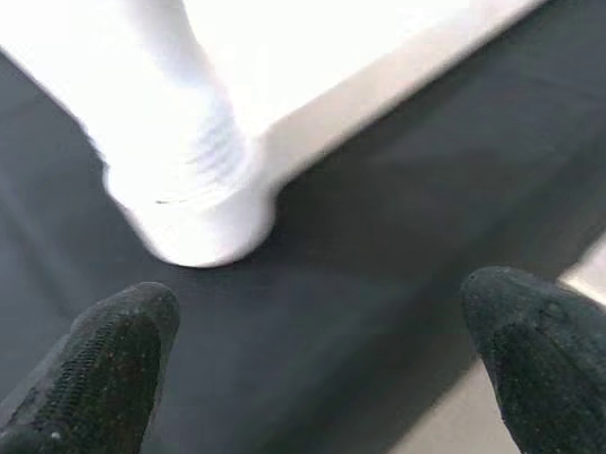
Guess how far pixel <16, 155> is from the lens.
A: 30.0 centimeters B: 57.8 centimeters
A
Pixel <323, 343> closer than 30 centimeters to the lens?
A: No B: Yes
B
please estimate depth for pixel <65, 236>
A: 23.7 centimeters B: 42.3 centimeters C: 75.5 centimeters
A
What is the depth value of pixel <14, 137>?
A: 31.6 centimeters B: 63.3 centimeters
A
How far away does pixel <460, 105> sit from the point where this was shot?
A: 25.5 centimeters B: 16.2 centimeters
A
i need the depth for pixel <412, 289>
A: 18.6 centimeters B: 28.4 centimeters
A
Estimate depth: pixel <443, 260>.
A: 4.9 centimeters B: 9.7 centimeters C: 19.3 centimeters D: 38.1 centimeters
C
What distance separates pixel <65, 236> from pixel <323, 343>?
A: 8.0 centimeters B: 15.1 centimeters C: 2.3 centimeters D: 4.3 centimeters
B
